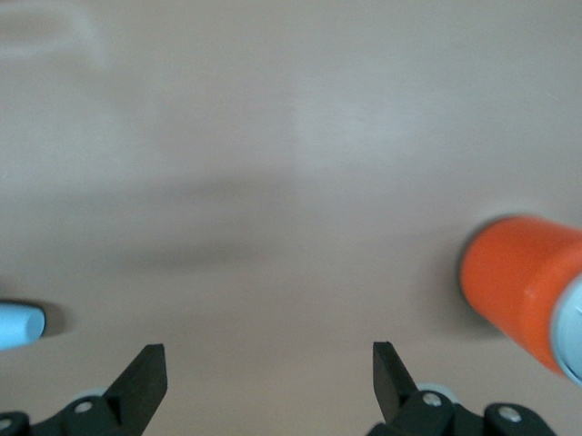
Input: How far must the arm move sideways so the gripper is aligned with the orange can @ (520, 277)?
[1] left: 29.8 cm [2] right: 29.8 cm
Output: [2] right: 29.8 cm
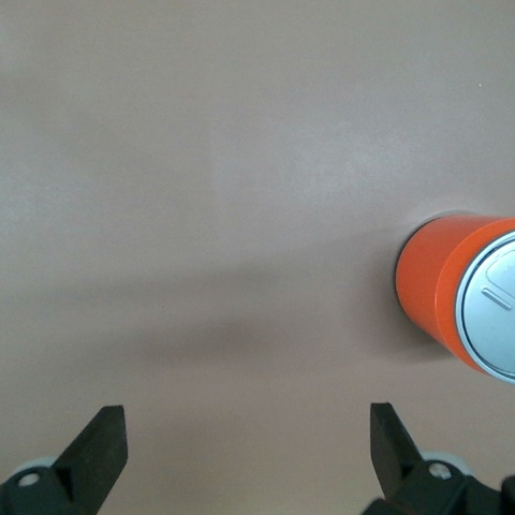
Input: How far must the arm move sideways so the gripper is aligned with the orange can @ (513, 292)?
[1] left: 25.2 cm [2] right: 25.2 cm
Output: [2] right: 25.2 cm
